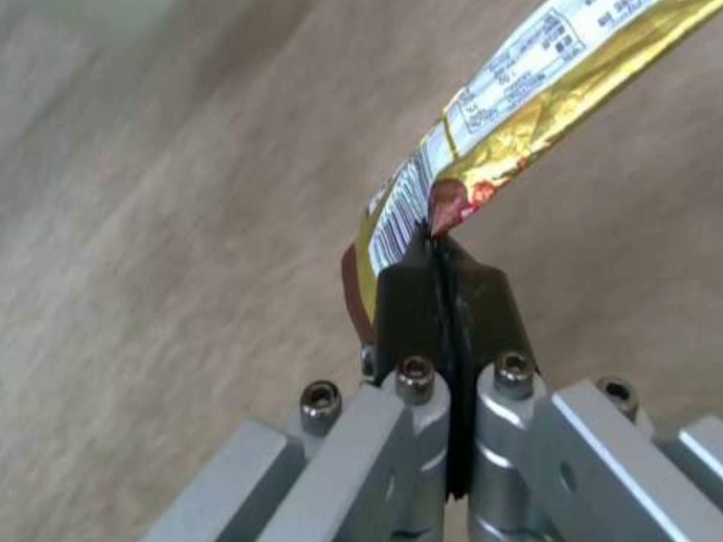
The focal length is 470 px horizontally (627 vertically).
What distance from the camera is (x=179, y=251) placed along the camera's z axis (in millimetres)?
334

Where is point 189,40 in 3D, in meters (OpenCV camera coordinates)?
(-0.151, -0.153, 0.416)

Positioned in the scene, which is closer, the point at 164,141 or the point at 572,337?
the point at 572,337

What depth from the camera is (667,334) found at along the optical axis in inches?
8.29

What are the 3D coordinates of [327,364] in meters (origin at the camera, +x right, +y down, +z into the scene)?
(-0.018, 0.039, 0.263)

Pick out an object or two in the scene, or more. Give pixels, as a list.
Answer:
- wrapper [602, 34]

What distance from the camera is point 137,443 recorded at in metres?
0.291

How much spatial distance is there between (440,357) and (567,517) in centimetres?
3.5

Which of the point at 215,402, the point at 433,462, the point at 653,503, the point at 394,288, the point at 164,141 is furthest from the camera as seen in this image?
the point at 164,141

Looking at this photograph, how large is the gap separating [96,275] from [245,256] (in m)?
0.126

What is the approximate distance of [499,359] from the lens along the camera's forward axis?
0.312 ft

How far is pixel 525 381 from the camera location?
0.091m

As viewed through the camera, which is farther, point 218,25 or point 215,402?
point 218,25

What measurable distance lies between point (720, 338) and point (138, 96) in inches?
17.23

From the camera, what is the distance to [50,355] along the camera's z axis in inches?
13.44

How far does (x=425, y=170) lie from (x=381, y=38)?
22.2cm

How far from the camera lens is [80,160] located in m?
0.408

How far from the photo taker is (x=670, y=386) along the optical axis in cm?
20.3
